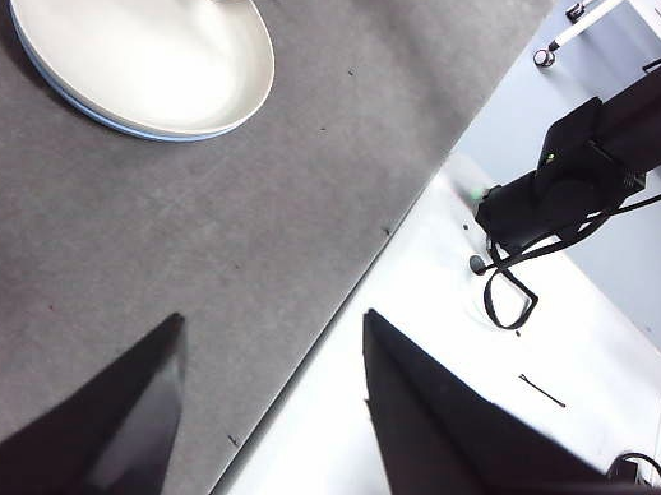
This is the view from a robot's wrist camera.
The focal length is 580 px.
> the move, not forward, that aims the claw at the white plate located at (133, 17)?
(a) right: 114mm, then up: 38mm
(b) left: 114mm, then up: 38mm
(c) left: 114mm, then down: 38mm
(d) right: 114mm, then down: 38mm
b
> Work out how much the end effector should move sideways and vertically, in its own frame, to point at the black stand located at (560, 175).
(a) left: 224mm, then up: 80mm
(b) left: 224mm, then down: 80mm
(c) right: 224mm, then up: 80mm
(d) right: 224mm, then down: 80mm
d
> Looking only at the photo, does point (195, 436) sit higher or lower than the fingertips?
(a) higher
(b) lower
b
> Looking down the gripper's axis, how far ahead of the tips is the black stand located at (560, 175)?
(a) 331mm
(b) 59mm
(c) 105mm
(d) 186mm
a
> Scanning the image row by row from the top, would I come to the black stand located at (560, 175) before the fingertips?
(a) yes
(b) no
a
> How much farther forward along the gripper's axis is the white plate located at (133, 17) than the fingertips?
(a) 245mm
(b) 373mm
b
